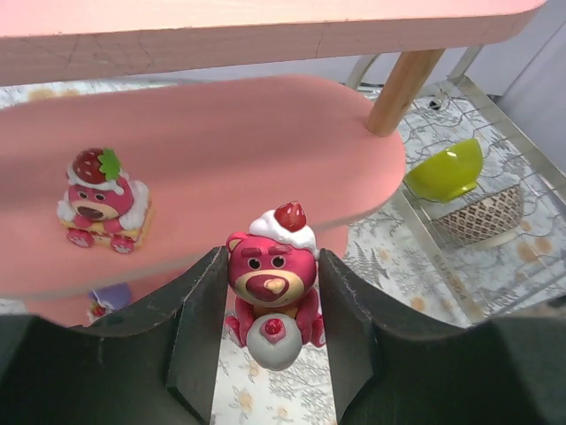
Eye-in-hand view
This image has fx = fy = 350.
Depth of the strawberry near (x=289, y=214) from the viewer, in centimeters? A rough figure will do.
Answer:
14 centimeters
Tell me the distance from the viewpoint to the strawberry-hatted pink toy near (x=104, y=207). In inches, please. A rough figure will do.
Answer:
8 inches
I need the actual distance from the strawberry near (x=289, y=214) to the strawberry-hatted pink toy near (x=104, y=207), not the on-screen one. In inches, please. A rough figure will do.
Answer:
5 inches
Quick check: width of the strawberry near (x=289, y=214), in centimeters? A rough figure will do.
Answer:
1 centimeter
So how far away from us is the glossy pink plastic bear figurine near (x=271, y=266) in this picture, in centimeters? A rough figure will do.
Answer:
13 centimeters
